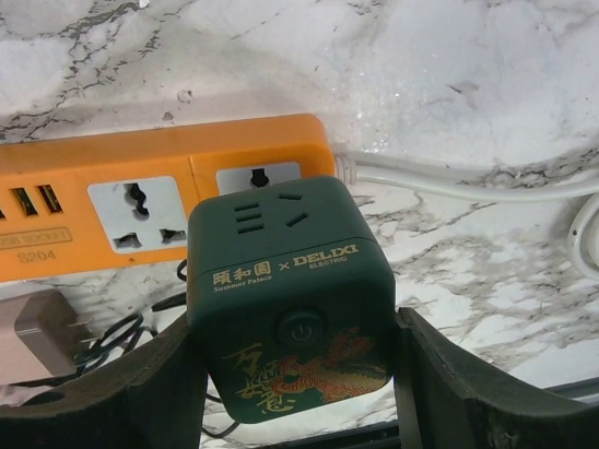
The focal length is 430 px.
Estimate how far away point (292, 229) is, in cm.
12.4
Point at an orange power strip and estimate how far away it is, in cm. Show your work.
Position in the image: (56, 200)
Edge pixels: (145, 131), (158, 260)
Apparent span = √((158 - 145)² + (260 - 131)²) = 130 px
Real span ≈ 5.5 cm
Depth = focal length · real span / apparent span = 430 · 5.5 / 130 = 18.2 cm
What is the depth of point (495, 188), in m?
0.23
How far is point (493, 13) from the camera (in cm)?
17.8
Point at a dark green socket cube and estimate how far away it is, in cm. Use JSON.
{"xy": [292, 282], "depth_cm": 10.9}
